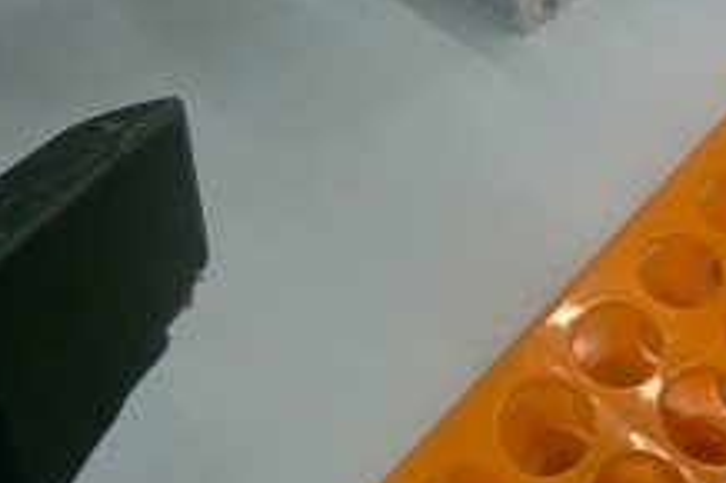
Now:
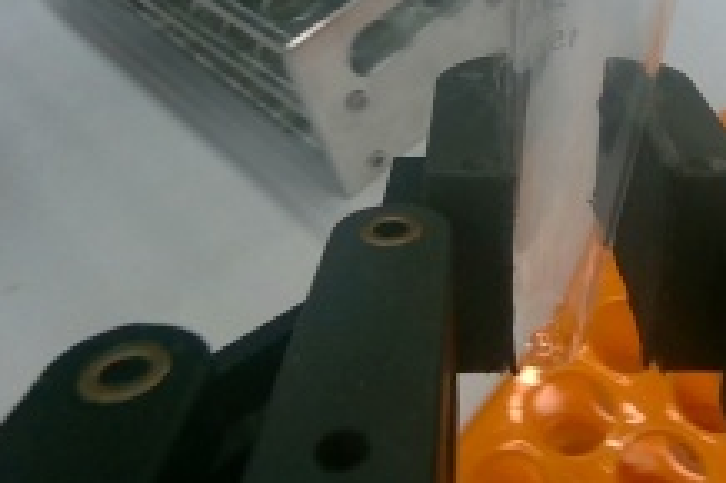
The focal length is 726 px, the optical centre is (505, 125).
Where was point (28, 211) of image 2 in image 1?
[230, 46]
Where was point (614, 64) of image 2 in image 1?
moved
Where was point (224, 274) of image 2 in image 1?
[415, 93]
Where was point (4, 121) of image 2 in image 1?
out of view
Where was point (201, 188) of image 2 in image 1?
[384, 28]
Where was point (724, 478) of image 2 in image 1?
out of view
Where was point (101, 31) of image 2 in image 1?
out of view
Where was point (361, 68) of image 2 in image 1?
out of view
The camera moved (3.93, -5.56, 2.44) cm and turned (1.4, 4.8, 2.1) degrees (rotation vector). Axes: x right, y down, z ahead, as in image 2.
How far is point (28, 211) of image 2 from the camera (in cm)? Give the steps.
Same point in image 1: (230, 46)
Lens distortion: small
With the camera's turn undone = (230, 46) rotated by (-1.4, -4.8, -2.1) degrees = (156, 73)
Shift in y = 73 - 211 = -138 px
Pixels from centre = 73 - 125 = -52 px
Depth = (focal length · move down - pixels from centre · move ahead) / shift = (726 · (-5.56) - (-52) · 2.44) / (-138) = (-4036.56 - (-126.88)) / (-138) = -3909.68 / (-138) = 28.3 cm
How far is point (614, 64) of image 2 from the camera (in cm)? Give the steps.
Same point in image 1: it moved, so can't triangulate
Depth ≈ 7.4 cm
